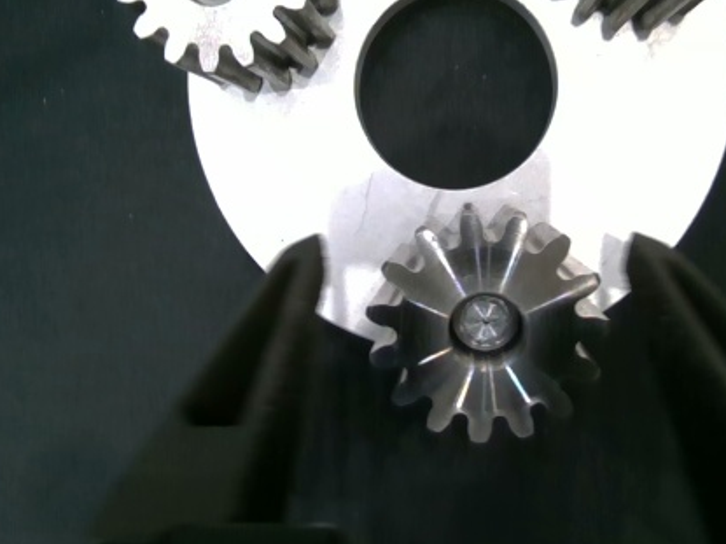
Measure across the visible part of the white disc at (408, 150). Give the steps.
Actual size ≈ 13.0 cm
Opposite edges: (198, 150), (723, 150)
Size in the image = 723 - 198 = 525 px
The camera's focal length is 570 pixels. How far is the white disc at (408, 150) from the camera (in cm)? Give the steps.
Distance = focal length × actual size / size in the image = 570 × 13.0 / 525 = 14.1 cm
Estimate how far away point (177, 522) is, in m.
0.065
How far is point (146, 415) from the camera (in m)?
0.164
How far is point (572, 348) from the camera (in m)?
0.113
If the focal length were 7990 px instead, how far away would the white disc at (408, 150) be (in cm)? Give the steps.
Distance = focal length × actual size / size in the image = 7990 × 13.0 / 525 = 197.8 cm
